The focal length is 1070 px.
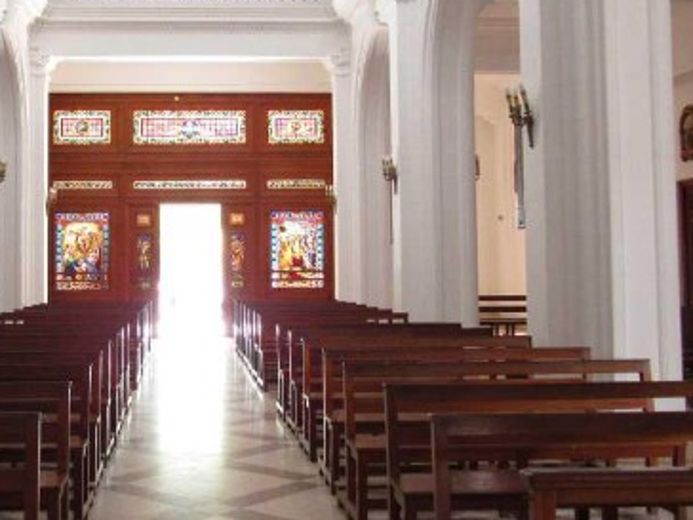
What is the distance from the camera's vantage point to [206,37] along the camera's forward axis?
51.8ft

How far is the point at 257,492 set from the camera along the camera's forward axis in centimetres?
562

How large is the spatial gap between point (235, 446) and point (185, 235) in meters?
20.0

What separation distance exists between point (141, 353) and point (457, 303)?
3837 millimetres

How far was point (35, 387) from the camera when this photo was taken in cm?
393

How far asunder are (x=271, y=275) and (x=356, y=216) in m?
3.34

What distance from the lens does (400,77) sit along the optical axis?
11.4 meters

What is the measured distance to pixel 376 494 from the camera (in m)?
5.54

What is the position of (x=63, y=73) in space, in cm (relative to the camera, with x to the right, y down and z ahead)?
(-471, -311, 1740)

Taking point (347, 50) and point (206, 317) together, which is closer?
point (347, 50)

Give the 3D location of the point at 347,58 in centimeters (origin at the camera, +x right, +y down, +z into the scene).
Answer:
(1, -304, 1616)

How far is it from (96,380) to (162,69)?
12755mm

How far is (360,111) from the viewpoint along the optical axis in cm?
1545

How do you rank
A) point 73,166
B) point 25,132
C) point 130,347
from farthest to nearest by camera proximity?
point 73,166 → point 25,132 → point 130,347

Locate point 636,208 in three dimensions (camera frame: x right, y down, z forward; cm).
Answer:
(164, -30, 636)

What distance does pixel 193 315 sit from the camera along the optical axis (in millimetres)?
24206

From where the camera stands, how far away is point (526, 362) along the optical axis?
5018 mm

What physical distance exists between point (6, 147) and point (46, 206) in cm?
219

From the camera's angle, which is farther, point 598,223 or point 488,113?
point 488,113

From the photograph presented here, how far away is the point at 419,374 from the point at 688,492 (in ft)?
7.53

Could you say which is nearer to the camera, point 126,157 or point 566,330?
point 566,330

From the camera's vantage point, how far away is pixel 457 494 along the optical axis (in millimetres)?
3687

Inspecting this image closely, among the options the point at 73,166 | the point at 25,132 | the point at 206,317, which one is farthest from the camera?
the point at 206,317
